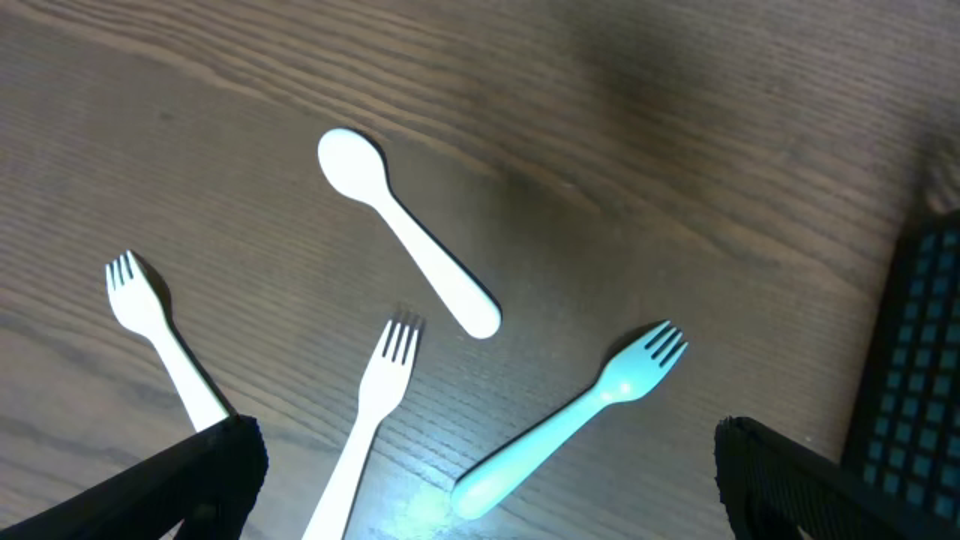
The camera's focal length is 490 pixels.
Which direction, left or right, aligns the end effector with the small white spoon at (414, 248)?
left
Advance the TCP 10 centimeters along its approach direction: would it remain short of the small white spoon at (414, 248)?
yes
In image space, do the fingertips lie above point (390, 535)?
yes
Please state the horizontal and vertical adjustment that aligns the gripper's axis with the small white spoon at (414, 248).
left: 4.0 centimeters and down: 4.3 centimeters
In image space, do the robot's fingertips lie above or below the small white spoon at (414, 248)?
below
